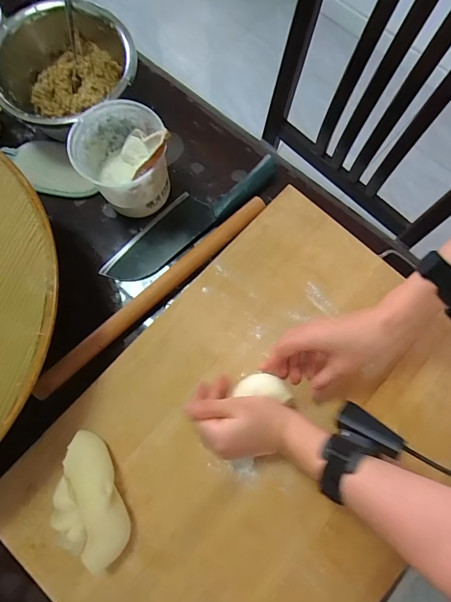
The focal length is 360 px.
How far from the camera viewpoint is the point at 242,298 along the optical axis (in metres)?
0.469

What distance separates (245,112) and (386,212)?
122.3 cm

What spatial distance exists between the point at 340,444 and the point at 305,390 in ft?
0.329

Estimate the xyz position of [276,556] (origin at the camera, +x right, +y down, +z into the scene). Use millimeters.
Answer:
(59, 292, 398)

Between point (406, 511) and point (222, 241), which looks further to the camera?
point (222, 241)

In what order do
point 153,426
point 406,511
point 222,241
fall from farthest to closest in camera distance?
point 222,241, point 153,426, point 406,511

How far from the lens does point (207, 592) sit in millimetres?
379

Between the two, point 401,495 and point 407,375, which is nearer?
point 401,495

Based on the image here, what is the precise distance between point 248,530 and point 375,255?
0.383 meters

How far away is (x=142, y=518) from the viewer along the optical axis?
400mm

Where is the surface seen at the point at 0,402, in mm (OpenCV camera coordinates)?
(-212, 96, 334)

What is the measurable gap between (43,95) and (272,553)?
68.2 centimetres

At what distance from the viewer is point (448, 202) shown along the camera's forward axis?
25.25 inches

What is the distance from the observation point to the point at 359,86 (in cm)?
67.3

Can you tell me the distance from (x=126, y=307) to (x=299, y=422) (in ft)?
0.850

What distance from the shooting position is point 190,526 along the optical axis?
39.9cm

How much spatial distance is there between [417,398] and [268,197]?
33.7cm

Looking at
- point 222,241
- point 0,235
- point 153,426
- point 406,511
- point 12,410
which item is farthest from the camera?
point 222,241

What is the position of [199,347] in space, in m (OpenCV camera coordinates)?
(-0.033, 0.060, 0.456)

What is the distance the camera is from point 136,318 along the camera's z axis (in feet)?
1.554

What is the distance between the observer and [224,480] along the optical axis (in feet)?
1.361

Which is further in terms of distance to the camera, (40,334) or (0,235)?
(0,235)

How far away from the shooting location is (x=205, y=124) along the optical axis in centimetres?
56.2
